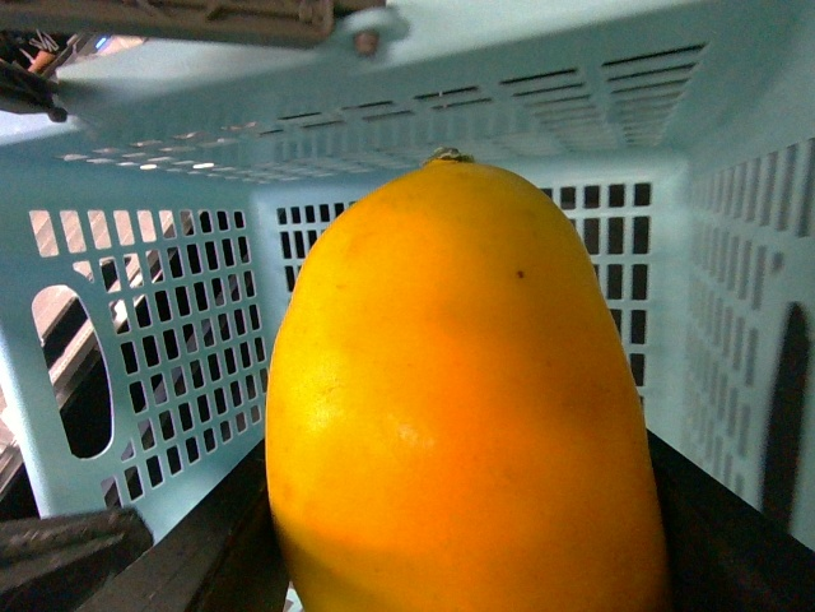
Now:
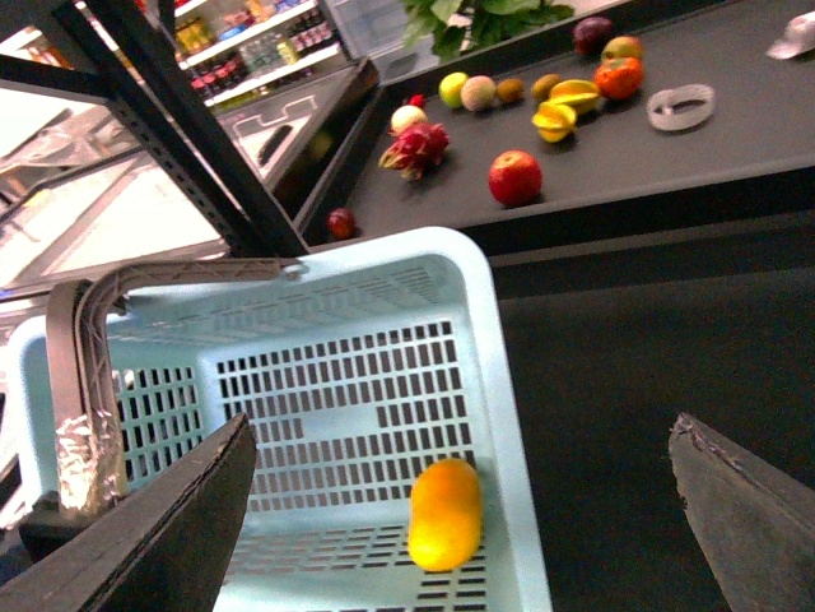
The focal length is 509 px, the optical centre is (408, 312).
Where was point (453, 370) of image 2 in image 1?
[639, 268]
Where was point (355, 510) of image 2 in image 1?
hidden
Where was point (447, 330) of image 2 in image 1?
[642, 199]
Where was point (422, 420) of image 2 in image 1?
hidden
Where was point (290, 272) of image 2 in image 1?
[363, 31]
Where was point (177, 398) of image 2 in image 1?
[221, 254]
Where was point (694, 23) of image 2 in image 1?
out of view
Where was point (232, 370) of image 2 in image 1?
[296, 221]
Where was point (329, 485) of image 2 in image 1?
hidden
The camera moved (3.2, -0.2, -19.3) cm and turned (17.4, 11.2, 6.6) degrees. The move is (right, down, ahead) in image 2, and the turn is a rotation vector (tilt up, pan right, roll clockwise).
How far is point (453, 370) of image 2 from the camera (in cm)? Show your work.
Match in image 1: (639, 268)
Lens distortion: small
With the camera's turn undone = (639, 268) rotated by (-17.4, -11.2, -6.6) degrees = (532, 403)
Parallax in x = 532 − 453 = 79 px
Pixels from centre = 532 − 408 = 124 px
Depth = (focal length × move right − pixels from centre × move ahead) / parallax = (509 × 3.2 − 124 × (-19.3)) / 79 = (1628.8 − (-2393.2)) / 79 = 4022 / 79 = 50.9 cm
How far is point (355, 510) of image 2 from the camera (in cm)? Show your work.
Match in image 1: hidden, so can't triangulate
Depth ≈ 53.2 cm
